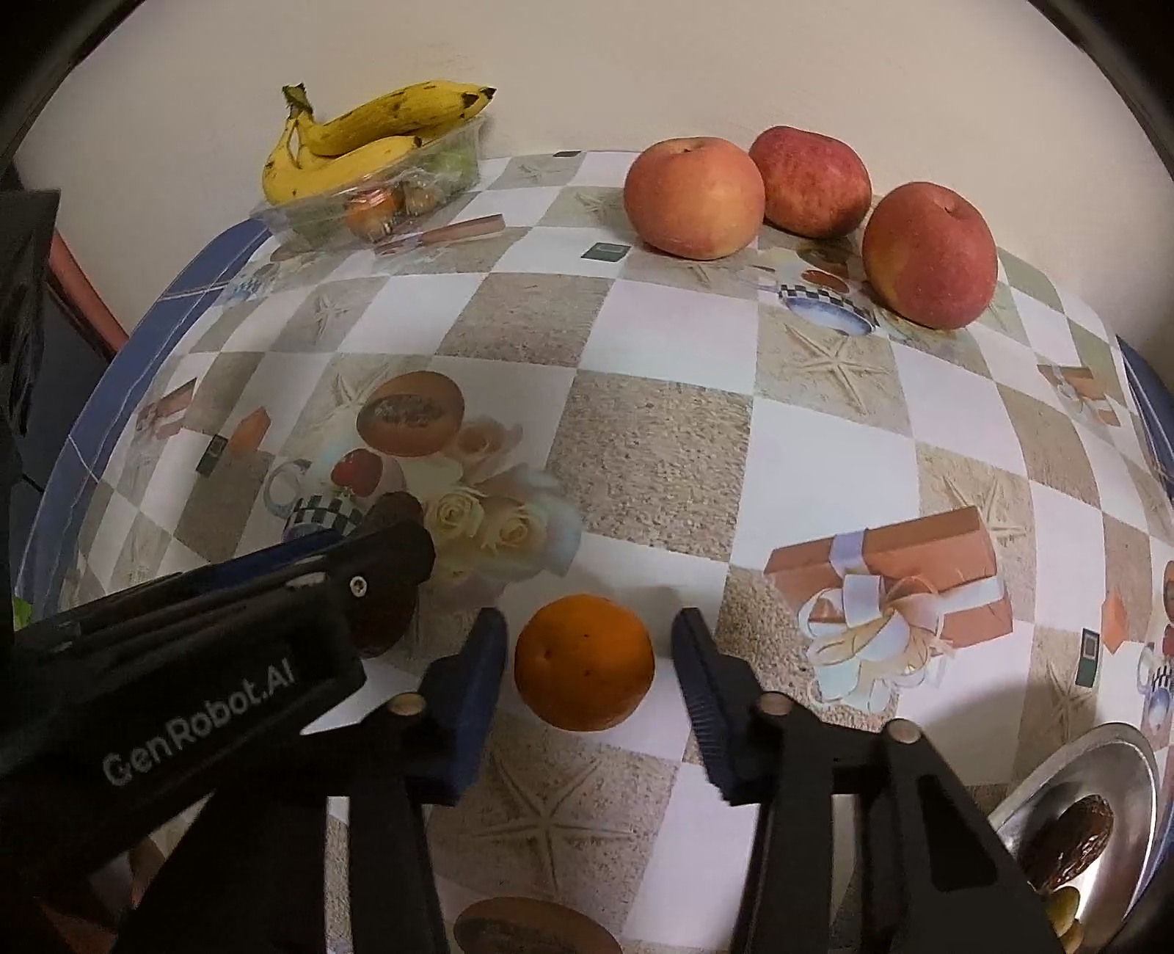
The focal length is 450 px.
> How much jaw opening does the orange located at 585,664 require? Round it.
3 centimetres.
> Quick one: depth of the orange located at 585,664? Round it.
10 centimetres.
